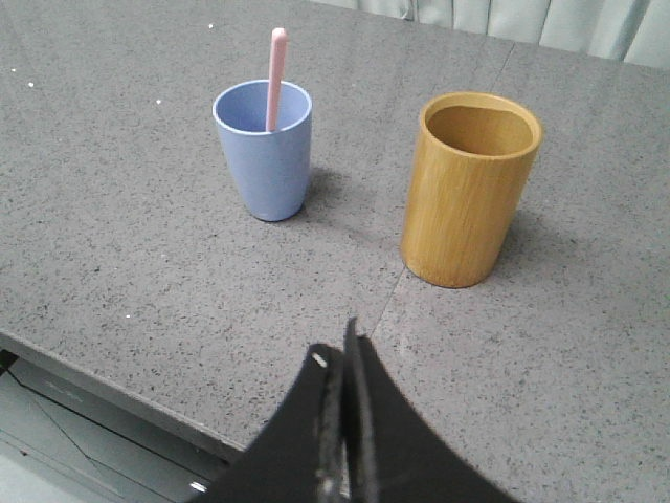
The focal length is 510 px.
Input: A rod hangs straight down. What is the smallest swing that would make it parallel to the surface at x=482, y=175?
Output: 0°
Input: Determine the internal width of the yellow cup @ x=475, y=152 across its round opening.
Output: 8 centimeters
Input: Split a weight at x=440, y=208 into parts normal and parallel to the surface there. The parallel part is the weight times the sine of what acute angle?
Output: 90°
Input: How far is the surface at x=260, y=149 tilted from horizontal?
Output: 85°
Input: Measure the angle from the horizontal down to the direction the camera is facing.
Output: 48°
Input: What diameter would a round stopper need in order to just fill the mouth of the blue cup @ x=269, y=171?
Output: 7 centimeters
